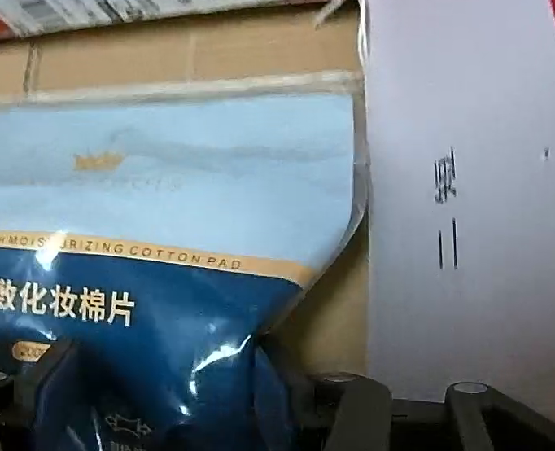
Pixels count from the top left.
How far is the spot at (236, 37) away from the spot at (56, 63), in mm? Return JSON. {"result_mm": 82}
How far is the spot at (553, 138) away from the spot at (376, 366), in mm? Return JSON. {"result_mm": 102}
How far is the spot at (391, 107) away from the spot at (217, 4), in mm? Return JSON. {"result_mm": 87}
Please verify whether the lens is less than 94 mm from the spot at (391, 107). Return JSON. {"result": false}
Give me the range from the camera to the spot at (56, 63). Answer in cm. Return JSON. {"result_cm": 24.9}
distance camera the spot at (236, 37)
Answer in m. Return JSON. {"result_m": 0.237}
